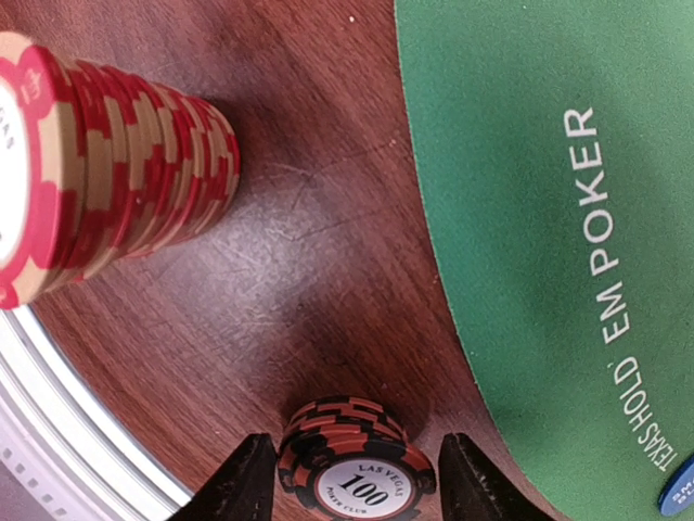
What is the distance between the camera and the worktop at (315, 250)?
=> 9.4 cm.
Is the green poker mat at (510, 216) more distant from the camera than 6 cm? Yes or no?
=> Yes.
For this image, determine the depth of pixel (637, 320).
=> 9.3 cm.
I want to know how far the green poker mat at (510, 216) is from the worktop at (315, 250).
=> 5.1 cm.
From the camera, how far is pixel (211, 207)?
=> 8.1 cm.
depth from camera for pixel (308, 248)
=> 9.4 cm.
